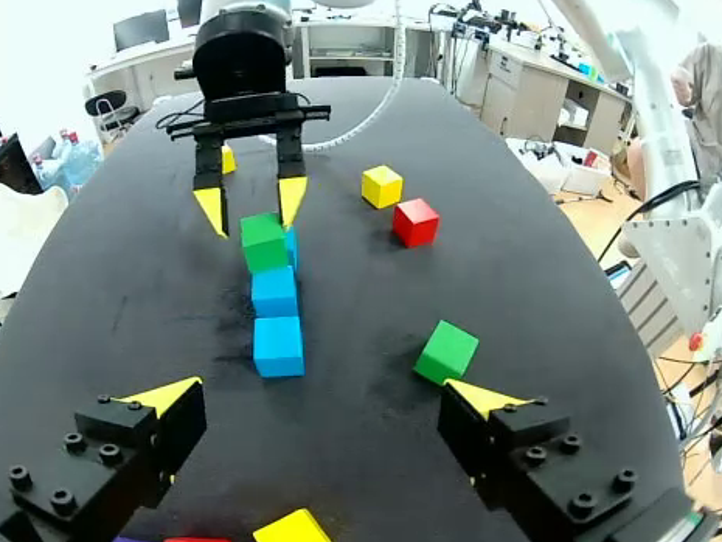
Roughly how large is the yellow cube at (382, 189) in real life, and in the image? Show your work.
Actual size ≈ 4.3 cm
Edges: (382, 166), (382, 207)
Apparent size = 207 − 166 = 41 px
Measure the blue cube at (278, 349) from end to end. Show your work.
Actual size ≈ 4.0 cm
Edges: (278, 317), (278, 376)
Apparent size = 376 − 317 = 59 px
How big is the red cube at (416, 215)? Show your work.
Actual size ≈ 4.4 cm
Edges: (416, 199), (416, 246)
Apparent size = 246 − 199 = 47 px
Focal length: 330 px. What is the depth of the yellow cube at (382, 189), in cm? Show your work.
Distance = focal length × actual size ÷ apparent size = 330 × 4.3 ÷ 41 = 34.6 cm
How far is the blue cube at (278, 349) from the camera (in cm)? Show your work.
Distance = focal length × actual size ÷ apparent size = 330 × 4.0 ÷ 59 = 22.4 cm
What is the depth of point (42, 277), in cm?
28.5
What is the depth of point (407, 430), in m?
0.187
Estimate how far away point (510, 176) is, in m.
0.386
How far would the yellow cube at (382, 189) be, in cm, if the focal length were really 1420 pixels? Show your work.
Distance = focal length × actual size ÷ apparent size = 1420 × 4.3 ÷ 41 = 148.9 cm
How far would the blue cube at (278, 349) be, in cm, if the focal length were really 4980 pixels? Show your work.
Distance = focal length × actual size ÷ apparent size = 4980 × 4.0 ÷ 59 = 337.6 cm
